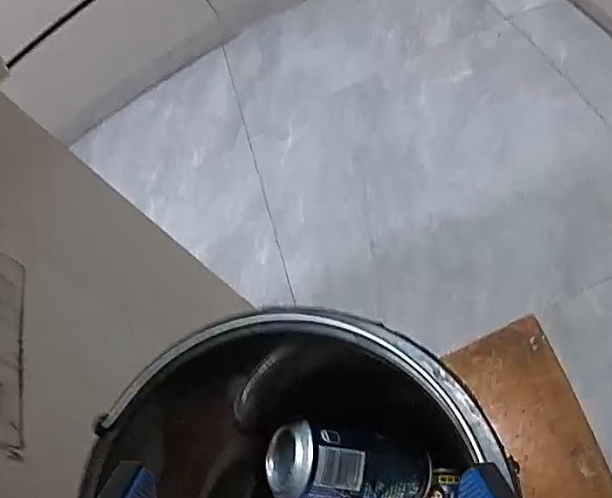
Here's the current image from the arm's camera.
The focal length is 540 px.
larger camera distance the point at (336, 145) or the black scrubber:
Black scrubber not found.
wooden board position in the image:
(549, 437)
round black trash bin position in the image:
(160, 393)
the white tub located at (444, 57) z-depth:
Not in frame.
the metal can located at (344, 467) z distance from camera:
1.1 feet.
the point at (10, 33) distance from viewpoint:
4.7 feet.
